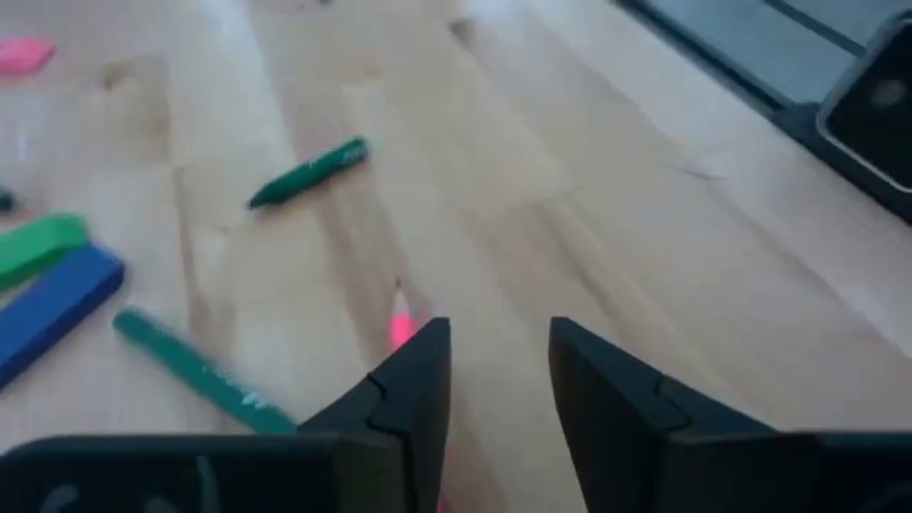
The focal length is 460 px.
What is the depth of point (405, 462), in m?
0.057
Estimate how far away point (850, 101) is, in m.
0.156
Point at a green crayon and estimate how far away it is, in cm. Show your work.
Position in the image: (349, 154)
Edges: (248, 207), (365, 144)
Span in the image = sqrt((365 - 248)^2 + (207 - 144)^2) = 133 px
Actual span ≈ 5.0 cm
Depth = focal length * actual span / span in the image = 460 * 5.0 / 133 = 17.3 cm
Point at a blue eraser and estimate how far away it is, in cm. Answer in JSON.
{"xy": [80, 282], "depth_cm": 14.7}
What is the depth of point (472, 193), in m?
0.171
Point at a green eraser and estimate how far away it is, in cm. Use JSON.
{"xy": [36, 244], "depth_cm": 15.9}
